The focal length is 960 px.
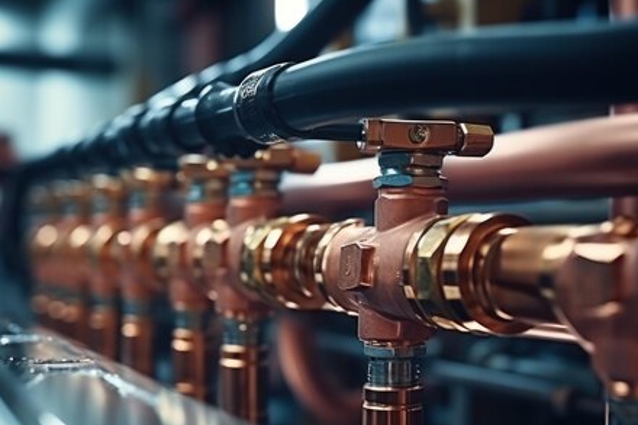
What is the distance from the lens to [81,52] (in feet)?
7.42

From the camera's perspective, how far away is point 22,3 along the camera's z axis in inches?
87.1

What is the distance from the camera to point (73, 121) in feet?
7.26

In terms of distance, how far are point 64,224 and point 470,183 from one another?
66 centimetres

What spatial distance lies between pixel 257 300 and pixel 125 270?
263 millimetres

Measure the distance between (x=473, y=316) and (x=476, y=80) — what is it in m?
0.08

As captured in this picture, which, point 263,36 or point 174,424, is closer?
point 174,424

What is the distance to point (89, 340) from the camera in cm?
99

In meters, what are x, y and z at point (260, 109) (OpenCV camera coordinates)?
(-0.03, -0.05, 0.43)

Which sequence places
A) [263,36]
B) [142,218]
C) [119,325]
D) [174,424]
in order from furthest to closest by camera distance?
[263,36] → [119,325] → [142,218] → [174,424]

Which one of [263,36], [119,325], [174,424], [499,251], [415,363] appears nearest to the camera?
[499,251]

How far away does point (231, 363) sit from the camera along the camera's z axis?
1.99ft

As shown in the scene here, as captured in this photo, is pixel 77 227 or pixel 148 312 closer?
pixel 148 312

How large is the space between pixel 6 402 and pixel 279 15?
1175 millimetres

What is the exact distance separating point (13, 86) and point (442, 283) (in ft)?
6.68

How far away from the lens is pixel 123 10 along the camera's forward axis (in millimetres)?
2257

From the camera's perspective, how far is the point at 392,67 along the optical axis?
0.36 metres

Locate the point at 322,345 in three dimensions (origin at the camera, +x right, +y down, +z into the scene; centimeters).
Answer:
(0, 16, 114)

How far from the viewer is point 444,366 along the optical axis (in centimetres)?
96

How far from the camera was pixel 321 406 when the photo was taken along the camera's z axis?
31.3 inches

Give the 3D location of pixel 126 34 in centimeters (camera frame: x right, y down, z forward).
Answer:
(-45, -42, 227)

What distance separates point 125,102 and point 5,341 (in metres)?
1.55

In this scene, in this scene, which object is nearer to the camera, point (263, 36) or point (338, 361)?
point (338, 361)
